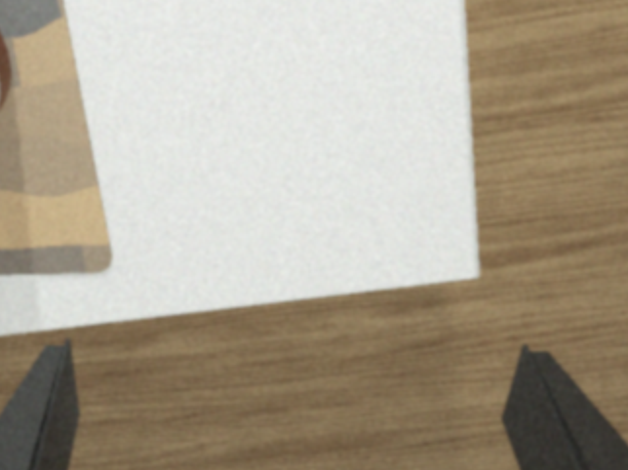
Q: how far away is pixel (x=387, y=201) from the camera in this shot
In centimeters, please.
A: 32.1 cm
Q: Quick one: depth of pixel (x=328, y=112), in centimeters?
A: 29.8 cm
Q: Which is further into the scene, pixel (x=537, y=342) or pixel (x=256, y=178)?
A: pixel (x=537, y=342)
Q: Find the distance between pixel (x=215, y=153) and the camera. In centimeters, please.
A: 30.6 cm
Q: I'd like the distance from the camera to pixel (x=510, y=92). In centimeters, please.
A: 95.8 cm
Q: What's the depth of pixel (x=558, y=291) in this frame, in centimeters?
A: 113.0 cm
